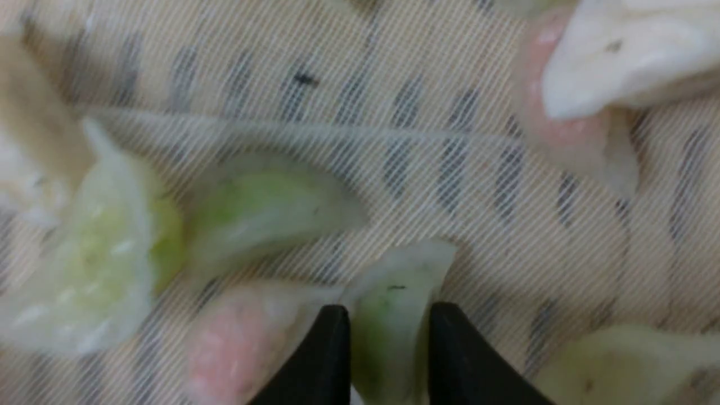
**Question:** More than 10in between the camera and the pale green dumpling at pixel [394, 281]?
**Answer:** no

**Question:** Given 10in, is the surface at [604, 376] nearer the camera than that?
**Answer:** yes

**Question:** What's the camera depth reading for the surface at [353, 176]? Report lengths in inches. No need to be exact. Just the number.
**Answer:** 5

